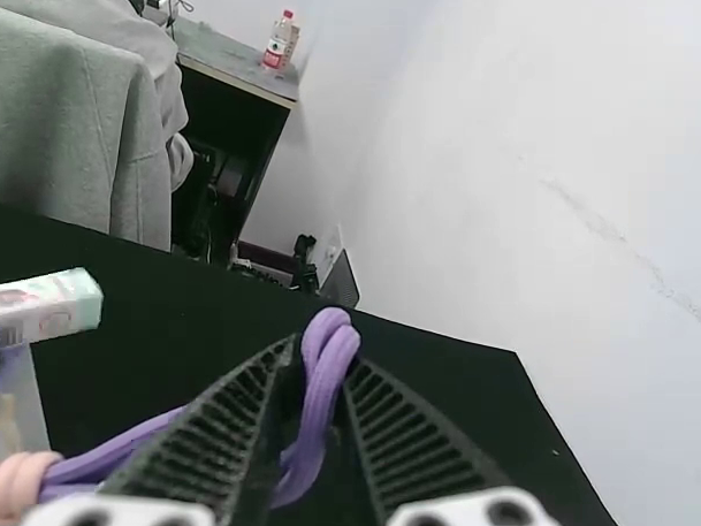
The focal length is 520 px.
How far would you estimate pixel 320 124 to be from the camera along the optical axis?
1.962m

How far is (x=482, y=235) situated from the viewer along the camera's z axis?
1.048 meters

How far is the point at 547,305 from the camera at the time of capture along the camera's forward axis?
830 mm

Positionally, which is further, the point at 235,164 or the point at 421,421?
the point at 235,164

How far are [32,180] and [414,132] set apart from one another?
1081 mm

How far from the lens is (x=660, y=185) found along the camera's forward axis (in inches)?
27.30

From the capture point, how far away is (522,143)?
100.3cm

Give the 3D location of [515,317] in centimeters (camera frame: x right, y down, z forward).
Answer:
(28.3, 9.3, 89.5)

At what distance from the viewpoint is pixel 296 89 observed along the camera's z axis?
186.7cm

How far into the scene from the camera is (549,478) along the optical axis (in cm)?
55.5

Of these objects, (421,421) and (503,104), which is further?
(503,104)

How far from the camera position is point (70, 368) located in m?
0.427

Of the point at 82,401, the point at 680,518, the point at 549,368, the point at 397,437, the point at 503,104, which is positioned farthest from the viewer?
the point at 503,104

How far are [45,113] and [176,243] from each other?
5.093ft

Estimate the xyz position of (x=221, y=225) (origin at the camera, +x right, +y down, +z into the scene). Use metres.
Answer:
(-0.558, -0.165, 2.231)

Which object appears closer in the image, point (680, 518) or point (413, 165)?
point (680, 518)

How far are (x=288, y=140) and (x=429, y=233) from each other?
0.939 metres

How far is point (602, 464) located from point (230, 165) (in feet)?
5.741

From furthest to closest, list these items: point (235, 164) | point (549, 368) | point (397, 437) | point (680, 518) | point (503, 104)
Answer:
point (235, 164) > point (503, 104) > point (549, 368) > point (680, 518) > point (397, 437)

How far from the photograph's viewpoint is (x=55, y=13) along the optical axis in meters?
0.634

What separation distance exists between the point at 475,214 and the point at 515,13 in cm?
47.0

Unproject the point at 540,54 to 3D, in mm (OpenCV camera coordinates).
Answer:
(376, -412, 1026)

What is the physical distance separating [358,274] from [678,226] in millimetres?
1066
